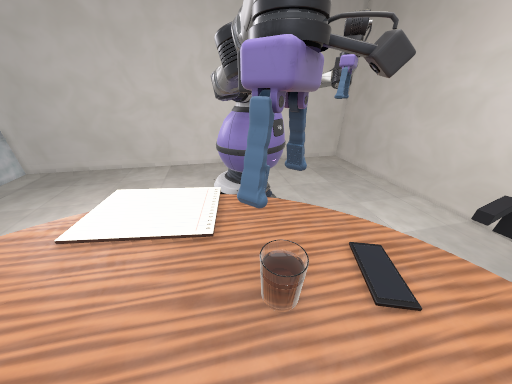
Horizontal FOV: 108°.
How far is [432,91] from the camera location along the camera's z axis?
79.10 inches

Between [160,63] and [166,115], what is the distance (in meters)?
0.633

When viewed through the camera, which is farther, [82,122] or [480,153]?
[82,122]

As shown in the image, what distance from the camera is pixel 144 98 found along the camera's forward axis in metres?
2.585

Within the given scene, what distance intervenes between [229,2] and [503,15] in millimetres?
2623

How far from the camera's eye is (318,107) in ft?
10.464

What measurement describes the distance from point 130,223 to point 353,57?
85.2cm

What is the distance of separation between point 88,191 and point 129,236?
2.475m

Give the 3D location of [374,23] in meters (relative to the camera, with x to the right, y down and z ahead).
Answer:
(1.639, -2.330, 2.601)

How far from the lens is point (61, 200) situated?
2.052 metres

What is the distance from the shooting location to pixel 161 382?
231 millimetres

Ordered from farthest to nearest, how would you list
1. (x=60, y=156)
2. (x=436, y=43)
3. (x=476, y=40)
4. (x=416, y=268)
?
(x=60, y=156) → (x=436, y=43) → (x=476, y=40) → (x=416, y=268)

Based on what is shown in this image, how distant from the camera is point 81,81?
92.85 inches

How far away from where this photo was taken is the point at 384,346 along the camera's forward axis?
26.7 cm

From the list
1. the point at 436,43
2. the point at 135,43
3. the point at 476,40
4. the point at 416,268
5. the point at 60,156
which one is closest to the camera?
the point at 416,268

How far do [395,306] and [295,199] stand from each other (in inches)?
72.53

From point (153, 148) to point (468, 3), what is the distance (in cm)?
382.1

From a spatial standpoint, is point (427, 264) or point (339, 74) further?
point (339, 74)

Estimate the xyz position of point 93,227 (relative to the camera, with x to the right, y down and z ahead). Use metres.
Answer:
(-0.410, 0.090, 0.474)

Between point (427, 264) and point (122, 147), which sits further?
point (122, 147)

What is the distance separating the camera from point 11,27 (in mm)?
2032

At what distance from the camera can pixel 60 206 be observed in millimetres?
1946

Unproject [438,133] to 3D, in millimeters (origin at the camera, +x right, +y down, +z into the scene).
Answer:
(1933, -620, 1992)
